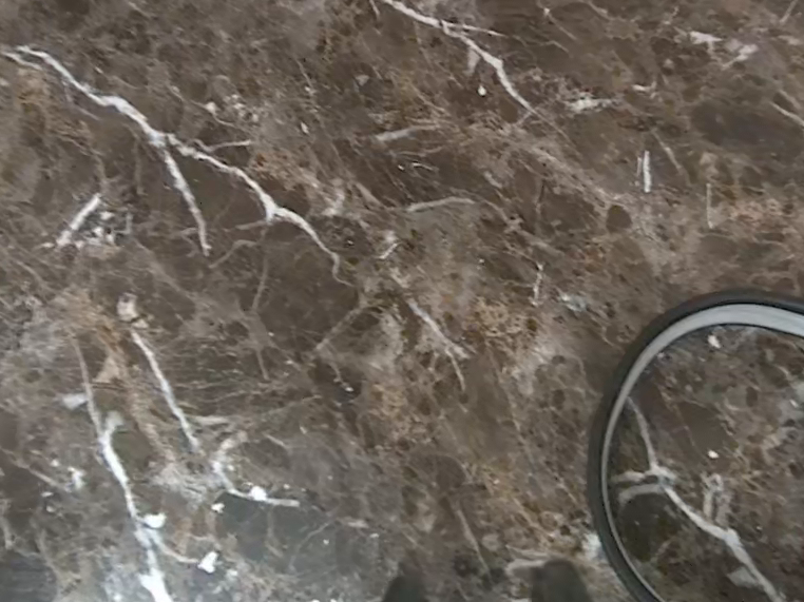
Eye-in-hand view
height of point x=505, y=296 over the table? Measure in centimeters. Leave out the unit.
0.0
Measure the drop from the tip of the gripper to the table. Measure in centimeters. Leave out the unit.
30.1
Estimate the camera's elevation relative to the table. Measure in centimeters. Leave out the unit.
40.7
